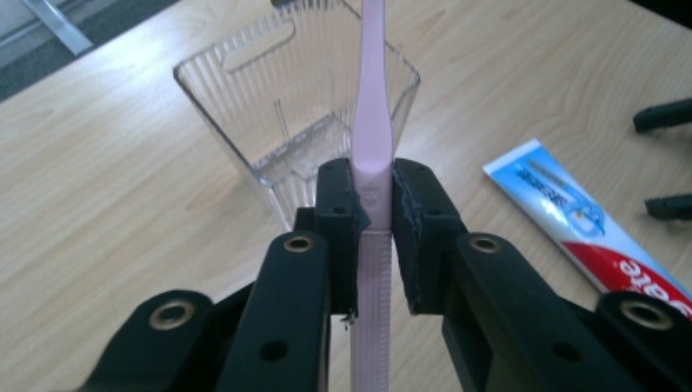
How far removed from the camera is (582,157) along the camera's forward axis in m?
0.305

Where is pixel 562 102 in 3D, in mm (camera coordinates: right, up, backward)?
(199, 86, -329)

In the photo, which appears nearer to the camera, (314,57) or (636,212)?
(314,57)

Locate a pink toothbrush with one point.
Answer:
[372,120]

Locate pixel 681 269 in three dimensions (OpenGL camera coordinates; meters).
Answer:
(0.248, -0.054, -0.264)

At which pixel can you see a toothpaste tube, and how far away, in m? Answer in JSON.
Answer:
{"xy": [596, 237], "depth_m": 0.244}

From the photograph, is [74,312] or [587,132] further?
[587,132]

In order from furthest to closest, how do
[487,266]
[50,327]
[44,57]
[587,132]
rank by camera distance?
[44,57]
[587,132]
[50,327]
[487,266]

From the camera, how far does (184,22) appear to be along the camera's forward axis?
1.235ft

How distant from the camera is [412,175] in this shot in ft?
0.321

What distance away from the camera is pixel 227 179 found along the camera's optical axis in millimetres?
298

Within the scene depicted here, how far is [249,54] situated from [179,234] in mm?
145

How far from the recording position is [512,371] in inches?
2.10

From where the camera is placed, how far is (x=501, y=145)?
0.310m

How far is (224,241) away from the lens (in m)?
0.275

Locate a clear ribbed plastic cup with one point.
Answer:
(282,120)

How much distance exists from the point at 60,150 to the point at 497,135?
1.238 ft

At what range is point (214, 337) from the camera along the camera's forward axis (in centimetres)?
6.2

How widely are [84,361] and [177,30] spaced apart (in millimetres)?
309

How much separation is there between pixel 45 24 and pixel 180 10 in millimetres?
1210
